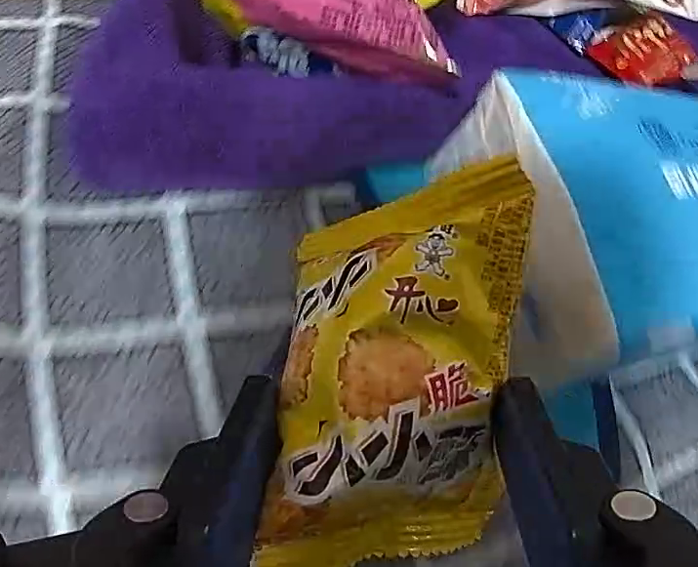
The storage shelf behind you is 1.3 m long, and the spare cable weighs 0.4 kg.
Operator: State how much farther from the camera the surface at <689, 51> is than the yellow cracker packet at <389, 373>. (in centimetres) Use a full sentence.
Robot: The surface at <689, 51> is more remote from the camera than the yellow cracker packet at <389, 373> by 14.3 cm.
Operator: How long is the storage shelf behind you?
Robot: 1.3 m
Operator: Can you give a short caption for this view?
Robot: A gripper holds a snack packet above a grid-patterned cloth, with more packets on purple fabric nearby.
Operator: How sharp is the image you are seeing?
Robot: Somewhat blurry and grainy
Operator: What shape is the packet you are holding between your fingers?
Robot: Roughly rectangular, with crimped ends
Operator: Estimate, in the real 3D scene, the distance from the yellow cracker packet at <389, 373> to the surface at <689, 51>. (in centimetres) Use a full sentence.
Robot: Between the yellow cracker packet at <389, 373> and the surface at <689, 51>, the distance is 25.5 cm.
